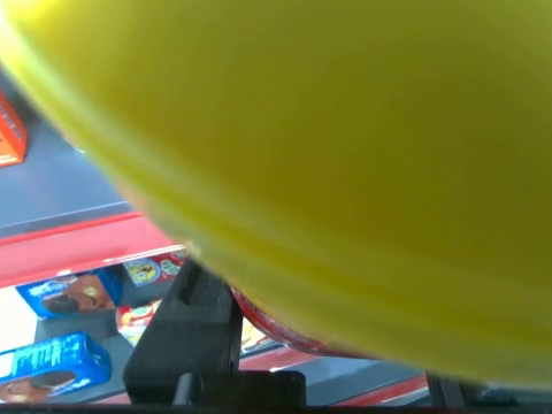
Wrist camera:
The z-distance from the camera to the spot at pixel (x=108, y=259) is 12 inches.
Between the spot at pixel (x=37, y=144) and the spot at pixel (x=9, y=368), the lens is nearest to the spot at pixel (x=37, y=144).
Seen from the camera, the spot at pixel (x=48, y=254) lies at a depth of 12 inches.
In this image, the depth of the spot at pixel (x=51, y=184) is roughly 12 inches.
